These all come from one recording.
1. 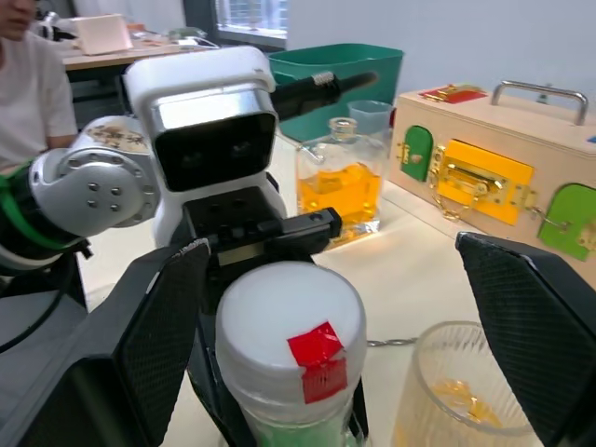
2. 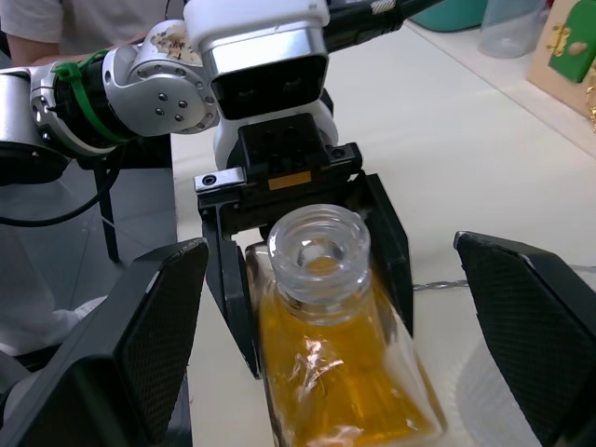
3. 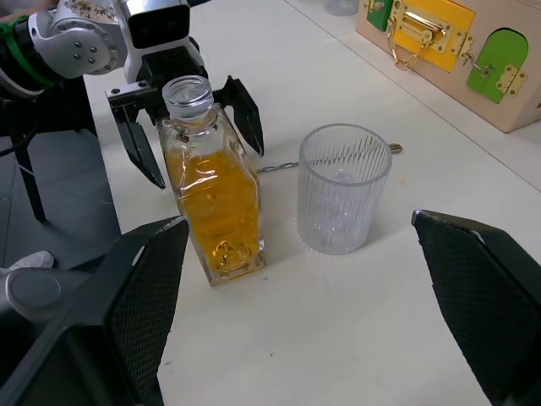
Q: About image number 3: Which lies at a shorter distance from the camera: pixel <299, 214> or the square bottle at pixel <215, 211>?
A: square bottle at pixel <215, 211>
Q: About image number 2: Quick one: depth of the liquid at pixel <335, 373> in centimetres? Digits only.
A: 10.9
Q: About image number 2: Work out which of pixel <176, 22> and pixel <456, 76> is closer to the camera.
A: pixel <176, 22>
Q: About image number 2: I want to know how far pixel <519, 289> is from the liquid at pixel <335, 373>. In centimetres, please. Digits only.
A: 5.9
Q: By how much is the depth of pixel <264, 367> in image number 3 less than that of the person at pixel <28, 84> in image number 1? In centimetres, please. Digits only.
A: 72.8
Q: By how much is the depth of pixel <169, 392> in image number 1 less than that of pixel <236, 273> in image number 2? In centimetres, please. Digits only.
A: 6.8
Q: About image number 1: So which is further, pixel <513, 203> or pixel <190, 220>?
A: pixel <513, 203>
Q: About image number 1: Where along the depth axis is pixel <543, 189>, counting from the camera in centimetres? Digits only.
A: 36.2
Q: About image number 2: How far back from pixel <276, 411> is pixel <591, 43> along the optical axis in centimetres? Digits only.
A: 23.6
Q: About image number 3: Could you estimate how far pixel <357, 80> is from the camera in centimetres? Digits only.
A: 47.0
